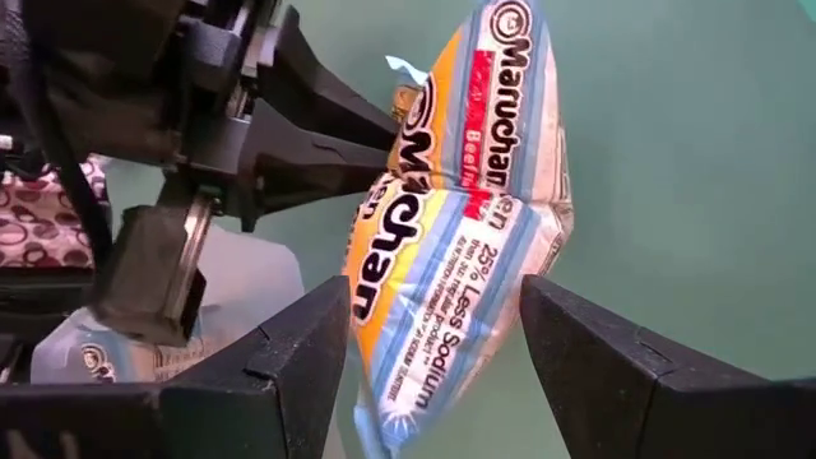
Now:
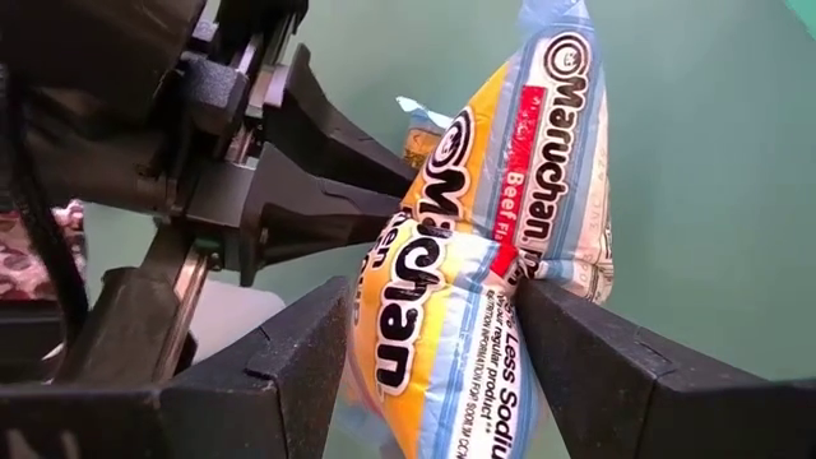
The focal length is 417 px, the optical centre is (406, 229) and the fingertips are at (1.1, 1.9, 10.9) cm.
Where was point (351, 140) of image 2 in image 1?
[339, 97]
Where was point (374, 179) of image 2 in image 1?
[360, 132]
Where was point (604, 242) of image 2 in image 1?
[559, 184]
